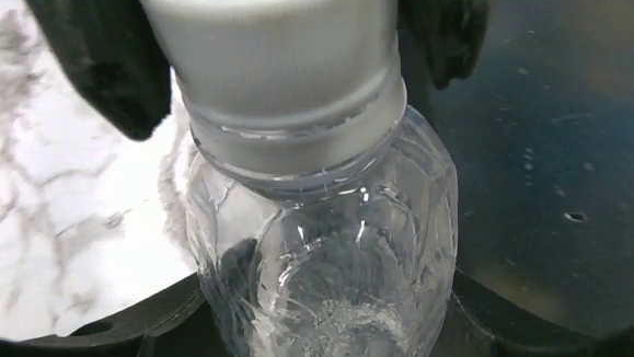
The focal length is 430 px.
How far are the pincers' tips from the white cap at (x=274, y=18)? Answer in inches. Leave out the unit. 4.5
